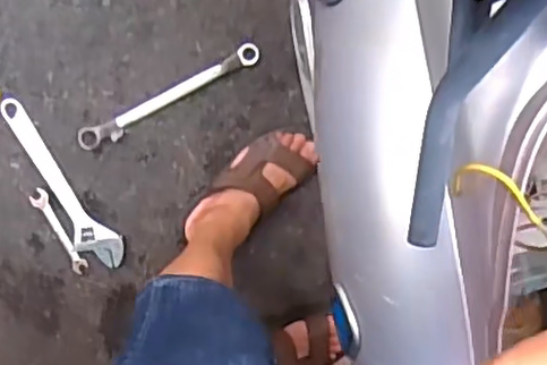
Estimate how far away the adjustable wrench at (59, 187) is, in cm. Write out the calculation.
Edge pixels: (0, 107), (120, 266)
Real size across the view: about 31.1 cm
Size in the image = sqrt((120 - 0)^2 + (266 - 107)^2) = 199 px
Focal length: about 740 px
Depth = focal length * real size / size in the image = 740 * 31.1 / 199 = 115.6 cm
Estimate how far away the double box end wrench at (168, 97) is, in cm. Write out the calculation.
Edge pixels: (79, 146), (260, 49)
Real size across the view: about 31.6 cm
Size in the image = sqrt((260 - 79)^2 + (146 - 49)^2) = 205 px
Depth = focal length * real size / size in the image = 740 * 31.6 / 205 = 114.1 cm
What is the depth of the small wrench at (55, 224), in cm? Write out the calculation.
Edge pixels: (34, 190), (83, 274)
Real size across the view: about 15.2 cm
Size in the image = sqrt((83 - 34)^2 + (274 - 190)^2) = 97 px
Depth = focal length * real size / size in the image = 740 * 15.2 / 97 = 116.0 cm
